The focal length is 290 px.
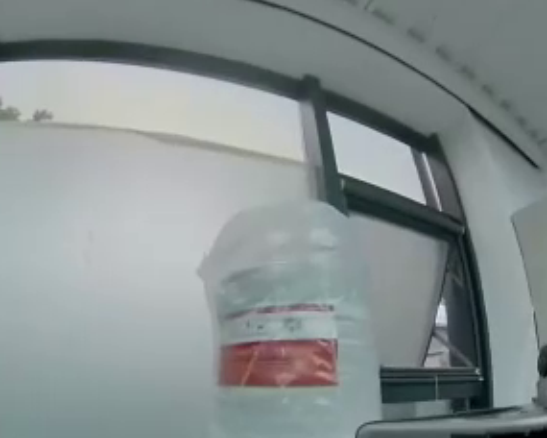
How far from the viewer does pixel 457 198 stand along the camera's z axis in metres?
1.620

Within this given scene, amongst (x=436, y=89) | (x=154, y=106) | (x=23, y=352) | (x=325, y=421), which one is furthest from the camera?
(x=436, y=89)

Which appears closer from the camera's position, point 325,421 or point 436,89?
point 325,421

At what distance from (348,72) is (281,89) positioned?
376 millimetres

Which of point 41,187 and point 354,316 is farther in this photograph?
point 41,187

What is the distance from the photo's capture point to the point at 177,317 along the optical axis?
0.817 meters

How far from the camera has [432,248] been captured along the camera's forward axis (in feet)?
4.888

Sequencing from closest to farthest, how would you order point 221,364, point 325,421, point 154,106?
point 325,421 → point 221,364 → point 154,106

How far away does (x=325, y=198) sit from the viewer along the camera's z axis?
3.953ft

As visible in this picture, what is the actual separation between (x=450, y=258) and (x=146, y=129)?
62.41 inches

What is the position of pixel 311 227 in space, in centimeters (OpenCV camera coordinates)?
(5.0, 1.0, 39.0)

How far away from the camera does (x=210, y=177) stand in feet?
3.679

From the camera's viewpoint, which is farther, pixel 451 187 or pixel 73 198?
pixel 451 187

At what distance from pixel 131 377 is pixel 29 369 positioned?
1.034 feet

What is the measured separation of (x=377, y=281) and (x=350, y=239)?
899 millimetres

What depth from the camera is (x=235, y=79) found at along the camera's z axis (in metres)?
1.484

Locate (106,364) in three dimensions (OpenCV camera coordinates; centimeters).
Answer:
(-48.0, 39.5, 66.9)

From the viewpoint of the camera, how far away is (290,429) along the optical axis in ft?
0.876

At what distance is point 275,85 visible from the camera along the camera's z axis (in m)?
1.563

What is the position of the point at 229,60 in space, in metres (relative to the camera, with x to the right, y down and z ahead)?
(-0.202, -0.838, 1.533)

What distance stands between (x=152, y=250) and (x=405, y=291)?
1093mm

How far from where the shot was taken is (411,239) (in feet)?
4.730

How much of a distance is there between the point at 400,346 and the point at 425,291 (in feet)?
1.115
